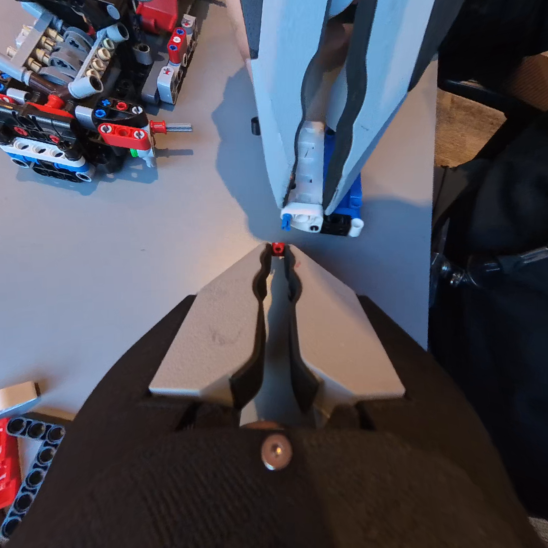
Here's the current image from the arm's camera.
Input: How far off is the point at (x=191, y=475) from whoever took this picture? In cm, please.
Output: ~4.7cm
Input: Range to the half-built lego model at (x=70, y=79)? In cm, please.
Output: ~13.7cm
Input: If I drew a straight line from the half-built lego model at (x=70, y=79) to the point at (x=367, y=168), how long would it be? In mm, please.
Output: ~189mm
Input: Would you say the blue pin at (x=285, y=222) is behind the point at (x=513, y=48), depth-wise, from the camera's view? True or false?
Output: false
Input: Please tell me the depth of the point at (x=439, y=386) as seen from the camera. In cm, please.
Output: ~6.5cm
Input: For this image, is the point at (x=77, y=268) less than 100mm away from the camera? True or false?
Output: false
